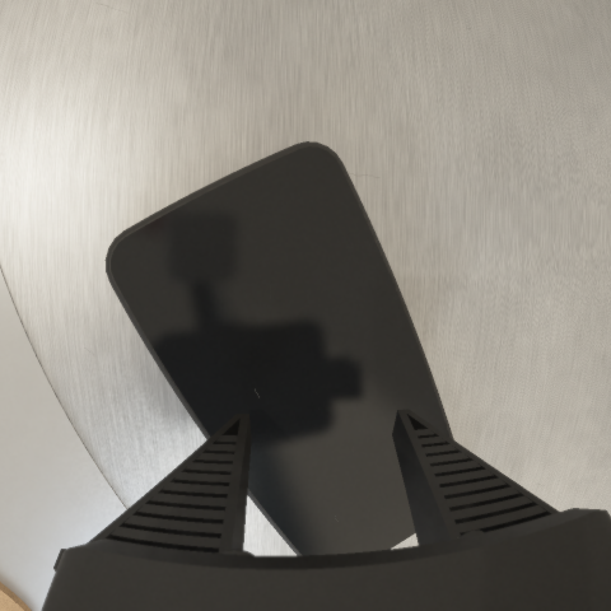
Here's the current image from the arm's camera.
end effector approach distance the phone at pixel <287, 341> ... 1.5 centimeters
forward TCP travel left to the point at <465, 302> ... 3.9 centimeters
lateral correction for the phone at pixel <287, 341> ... left
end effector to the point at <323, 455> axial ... 0.6 centimeters
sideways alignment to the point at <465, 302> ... 5.5 centimeters right
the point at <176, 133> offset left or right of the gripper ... 4.2 centimeters left
